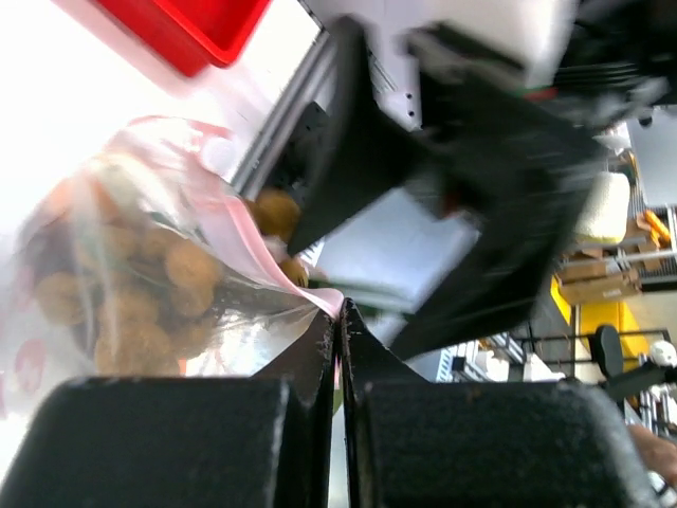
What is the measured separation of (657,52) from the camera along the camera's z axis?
6.61 inches

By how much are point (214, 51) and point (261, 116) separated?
0.134 meters

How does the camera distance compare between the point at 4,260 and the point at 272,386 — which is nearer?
the point at 272,386

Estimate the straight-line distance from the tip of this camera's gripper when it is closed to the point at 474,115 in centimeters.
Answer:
8.8

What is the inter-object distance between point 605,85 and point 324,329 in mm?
159

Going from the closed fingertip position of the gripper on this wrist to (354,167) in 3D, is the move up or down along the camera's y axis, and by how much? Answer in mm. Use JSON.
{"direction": "up", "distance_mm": 63}

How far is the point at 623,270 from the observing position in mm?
3673

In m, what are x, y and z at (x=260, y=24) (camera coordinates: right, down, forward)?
(-0.112, -0.320, 0.564)

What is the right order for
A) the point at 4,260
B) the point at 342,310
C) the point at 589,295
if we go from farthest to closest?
the point at 589,295
the point at 4,260
the point at 342,310

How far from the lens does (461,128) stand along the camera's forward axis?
16.6cm

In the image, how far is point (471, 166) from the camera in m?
0.162

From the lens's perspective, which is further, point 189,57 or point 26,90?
point 189,57

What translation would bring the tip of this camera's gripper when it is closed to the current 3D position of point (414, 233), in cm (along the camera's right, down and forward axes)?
(13.3, -6.1, 60.3)

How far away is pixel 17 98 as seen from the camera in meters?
0.348

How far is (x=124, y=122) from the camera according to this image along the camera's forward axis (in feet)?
1.345

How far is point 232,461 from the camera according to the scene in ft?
0.101

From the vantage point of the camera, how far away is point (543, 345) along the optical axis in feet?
11.122

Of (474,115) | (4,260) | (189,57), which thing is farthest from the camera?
(189,57)

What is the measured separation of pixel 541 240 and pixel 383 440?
0.133 meters

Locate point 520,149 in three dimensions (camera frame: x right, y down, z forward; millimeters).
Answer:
(62, -37, 143)

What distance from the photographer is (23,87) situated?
353 mm

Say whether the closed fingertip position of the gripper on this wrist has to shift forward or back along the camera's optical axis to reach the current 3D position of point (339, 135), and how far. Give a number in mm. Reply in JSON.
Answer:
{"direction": "forward", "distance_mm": 49}

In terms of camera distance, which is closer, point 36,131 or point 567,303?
point 36,131

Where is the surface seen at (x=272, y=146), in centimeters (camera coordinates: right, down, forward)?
(-9.2, -14.6, 54.6)

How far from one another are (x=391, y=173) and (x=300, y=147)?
337 millimetres

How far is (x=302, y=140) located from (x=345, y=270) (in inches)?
7.62
